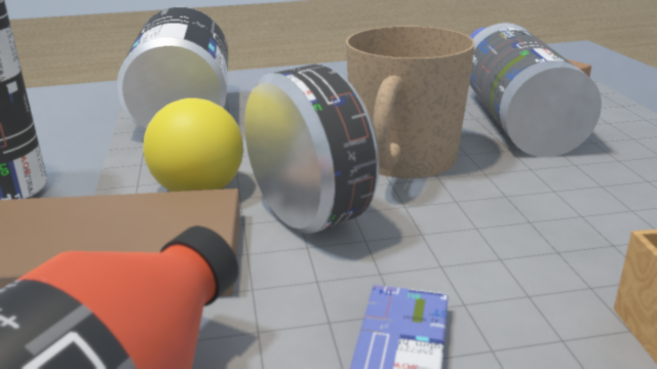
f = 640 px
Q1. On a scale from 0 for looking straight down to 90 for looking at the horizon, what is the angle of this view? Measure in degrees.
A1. 63

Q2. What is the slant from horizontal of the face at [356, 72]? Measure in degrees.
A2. 87

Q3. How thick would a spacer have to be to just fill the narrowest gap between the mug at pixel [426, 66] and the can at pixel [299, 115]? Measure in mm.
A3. 20

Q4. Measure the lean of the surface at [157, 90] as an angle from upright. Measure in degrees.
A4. 0

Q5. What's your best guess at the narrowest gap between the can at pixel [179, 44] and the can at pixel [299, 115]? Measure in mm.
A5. 90

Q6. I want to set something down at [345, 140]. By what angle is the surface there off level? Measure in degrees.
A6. 64

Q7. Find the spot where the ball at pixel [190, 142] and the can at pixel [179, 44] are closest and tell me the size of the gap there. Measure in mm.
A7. 52

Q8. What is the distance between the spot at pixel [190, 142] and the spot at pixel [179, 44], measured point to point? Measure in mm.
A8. 110

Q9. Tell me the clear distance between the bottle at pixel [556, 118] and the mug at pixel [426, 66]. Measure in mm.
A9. 26

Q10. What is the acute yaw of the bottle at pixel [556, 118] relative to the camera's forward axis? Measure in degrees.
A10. 2

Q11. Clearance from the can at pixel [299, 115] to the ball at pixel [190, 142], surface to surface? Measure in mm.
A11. 6

